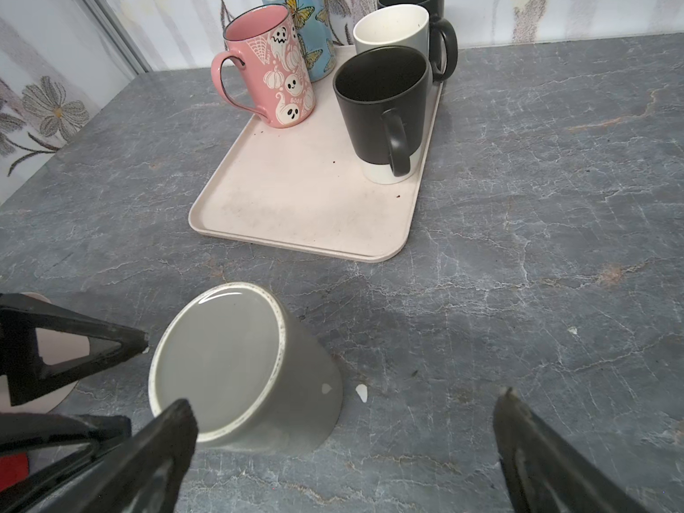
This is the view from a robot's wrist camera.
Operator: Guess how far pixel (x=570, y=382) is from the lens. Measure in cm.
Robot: Close to 21.2 centimeters.
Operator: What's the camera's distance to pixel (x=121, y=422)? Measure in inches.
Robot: Pixel (x=121, y=422) sits about 6.2 inches away.
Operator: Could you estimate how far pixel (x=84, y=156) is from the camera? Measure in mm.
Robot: About 541 millimeters from the camera.
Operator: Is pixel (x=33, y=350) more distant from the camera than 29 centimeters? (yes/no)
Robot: No
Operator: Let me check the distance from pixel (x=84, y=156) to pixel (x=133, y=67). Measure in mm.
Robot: About 294 millimeters, straight-line.
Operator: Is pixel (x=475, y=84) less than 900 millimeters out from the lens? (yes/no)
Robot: Yes
